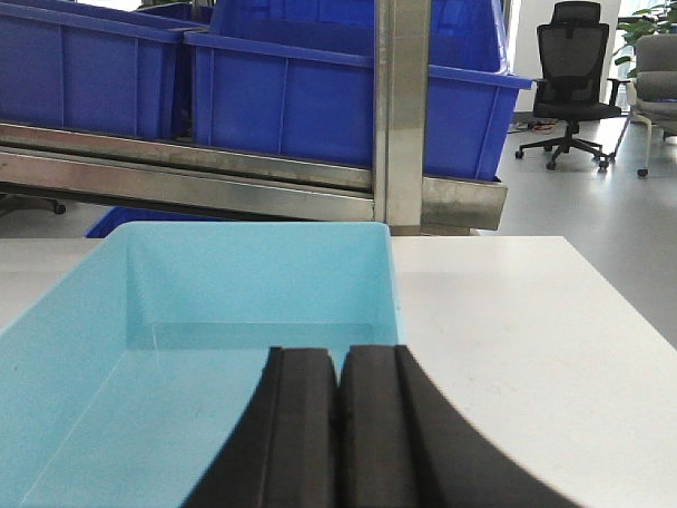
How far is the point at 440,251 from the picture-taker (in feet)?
2.30

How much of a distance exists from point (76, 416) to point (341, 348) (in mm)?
213

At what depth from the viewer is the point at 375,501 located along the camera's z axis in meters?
0.07

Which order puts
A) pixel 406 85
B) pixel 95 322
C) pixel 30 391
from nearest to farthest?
pixel 30 391
pixel 95 322
pixel 406 85

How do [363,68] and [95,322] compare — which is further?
[363,68]

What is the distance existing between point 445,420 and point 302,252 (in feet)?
1.31

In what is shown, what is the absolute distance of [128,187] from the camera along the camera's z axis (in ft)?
2.46

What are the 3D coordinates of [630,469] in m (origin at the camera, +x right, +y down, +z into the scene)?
(0.193, 0.142, 0.375)

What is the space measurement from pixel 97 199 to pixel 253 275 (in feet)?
1.25

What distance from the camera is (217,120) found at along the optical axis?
2.414ft

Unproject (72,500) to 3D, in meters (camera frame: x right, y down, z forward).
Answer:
(-0.162, 0.150, 0.342)

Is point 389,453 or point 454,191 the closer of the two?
point 389,453

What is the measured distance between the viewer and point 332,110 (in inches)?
29.07

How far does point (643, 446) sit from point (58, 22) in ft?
2.46

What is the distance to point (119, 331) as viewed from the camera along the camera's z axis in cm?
47.5

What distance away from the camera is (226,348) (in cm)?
49.2

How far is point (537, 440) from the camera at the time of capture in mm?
399

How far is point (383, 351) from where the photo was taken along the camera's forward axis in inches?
4.19

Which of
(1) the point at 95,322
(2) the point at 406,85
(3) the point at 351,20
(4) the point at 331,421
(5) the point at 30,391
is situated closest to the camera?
(4) the point at 331,421

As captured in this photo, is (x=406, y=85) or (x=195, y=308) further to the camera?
(x=406, y=85)

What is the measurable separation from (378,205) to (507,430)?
0.38m

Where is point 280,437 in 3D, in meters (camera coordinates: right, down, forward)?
(-0.009, 0.027, 0.084)

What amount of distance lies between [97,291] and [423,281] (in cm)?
33.9
